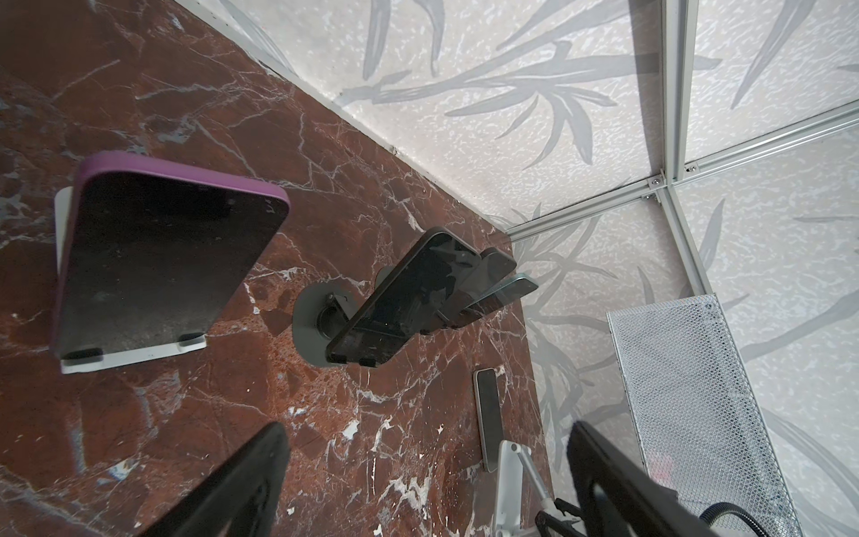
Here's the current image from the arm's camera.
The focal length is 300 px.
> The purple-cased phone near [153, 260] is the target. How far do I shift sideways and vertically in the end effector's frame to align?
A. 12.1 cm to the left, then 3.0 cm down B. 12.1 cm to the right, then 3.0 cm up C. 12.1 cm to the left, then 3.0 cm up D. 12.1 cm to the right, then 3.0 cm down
C
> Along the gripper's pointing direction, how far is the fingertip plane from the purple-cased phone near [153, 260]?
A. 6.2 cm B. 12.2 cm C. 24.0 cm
A
